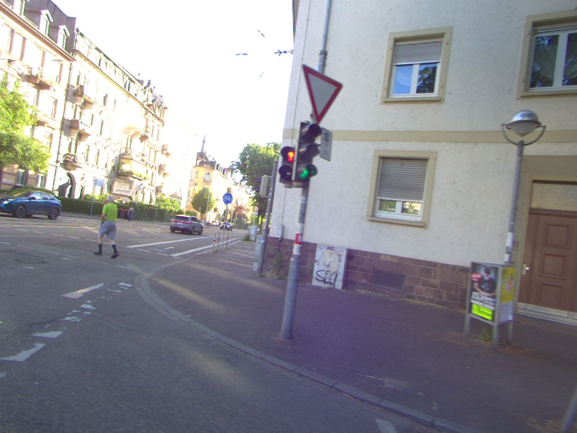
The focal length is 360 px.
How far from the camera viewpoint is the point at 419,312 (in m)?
7.64

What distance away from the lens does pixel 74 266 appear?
840 cm

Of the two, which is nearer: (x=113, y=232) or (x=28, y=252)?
(x=28, y=252)

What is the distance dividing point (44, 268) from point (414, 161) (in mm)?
8979

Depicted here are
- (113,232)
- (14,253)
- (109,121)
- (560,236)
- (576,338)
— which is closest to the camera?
(576,338)

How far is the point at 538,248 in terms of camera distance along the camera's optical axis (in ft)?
27.1

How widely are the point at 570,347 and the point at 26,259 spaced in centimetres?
1132

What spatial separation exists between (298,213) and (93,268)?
541 cm

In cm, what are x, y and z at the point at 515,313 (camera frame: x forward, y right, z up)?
(585, 372, -153)

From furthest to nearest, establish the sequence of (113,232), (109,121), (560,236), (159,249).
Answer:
(109,121)
(159,249)
(113,232)
(560,236)

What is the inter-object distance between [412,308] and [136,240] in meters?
14.4

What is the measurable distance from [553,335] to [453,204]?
126 inches

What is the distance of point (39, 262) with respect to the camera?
321 inches

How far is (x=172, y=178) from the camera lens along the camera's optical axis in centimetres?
7208

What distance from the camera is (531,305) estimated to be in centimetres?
819

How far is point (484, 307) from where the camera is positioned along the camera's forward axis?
5764mm

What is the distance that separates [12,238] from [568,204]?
604 inches

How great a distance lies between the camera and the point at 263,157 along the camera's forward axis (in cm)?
3893

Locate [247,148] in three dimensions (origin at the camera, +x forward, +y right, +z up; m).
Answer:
(50.16, -5.76, 9.21)

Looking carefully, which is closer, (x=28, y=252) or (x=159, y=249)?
(x=28, y=252)

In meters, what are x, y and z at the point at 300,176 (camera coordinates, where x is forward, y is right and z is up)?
(4.91, 0.16, 0.53)

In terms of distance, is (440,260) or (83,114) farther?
(83,114)

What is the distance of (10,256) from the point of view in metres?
8.22
